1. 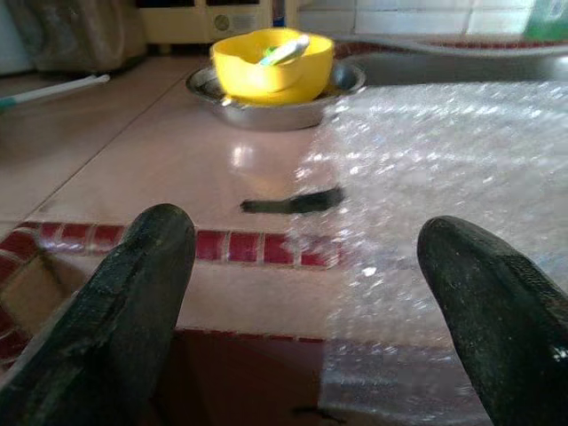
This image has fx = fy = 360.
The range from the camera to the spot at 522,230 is 18 cm.
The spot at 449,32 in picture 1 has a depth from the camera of 62 cm.
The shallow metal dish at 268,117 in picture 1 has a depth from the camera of 28 cm.
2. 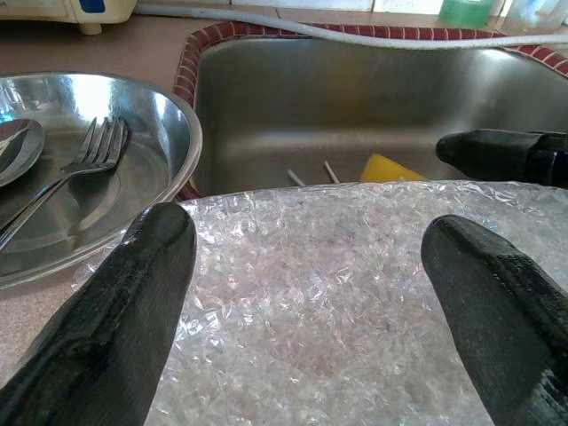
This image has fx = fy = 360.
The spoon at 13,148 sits 19 cm from the camera.
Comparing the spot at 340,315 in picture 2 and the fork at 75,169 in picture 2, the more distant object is the fork at 75,169 in picture 2.
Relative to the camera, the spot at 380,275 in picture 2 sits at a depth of 12 cm.
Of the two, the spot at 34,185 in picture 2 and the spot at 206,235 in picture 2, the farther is the spot at 34,185 in picture 2.
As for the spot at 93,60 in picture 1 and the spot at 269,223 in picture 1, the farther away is the spot at 93,60 in picture 1.
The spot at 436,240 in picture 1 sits 9 cm from the camera.
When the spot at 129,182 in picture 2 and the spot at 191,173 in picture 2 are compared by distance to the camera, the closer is the spot at 191,173 in picture 2.
